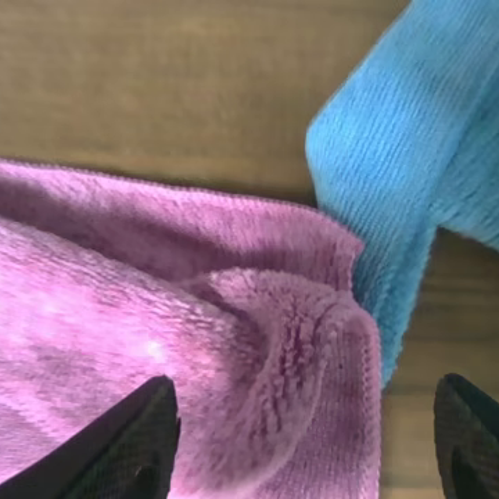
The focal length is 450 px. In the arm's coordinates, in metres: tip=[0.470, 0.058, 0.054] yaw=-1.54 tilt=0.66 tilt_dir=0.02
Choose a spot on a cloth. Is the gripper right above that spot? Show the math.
Cloth: pixel (64, 283)
Going straight down, the gripper lands at: (299, 399)
Error right in the image ≈ -0.072 m
Error up in the image ≈ 0.033 m
Image right, in the arm's axes = (cos(yaw), sin(yaw)) = (cos(-1.54), sin(-1.54)) = (0.031, -1.000)
Image up, in the arm's axes = (-sin(yaw), cos(yaw)) = (1.000, 0.031)
Move = error right × image right + error up × image up = -0.072 × (0.031, -1.000) + 0.033 × (1.000, 0.031) = (0.031, 0.073) m
Target = tip + move = (0.470, 0.058) + (0.031, 0.073) = (0.501, 0.131) m
Length of the move = √(0.031² + 0.073²) = 0.079 m
Lined up (within 0.02 m)? 0.079 ≥ 0.02, so no
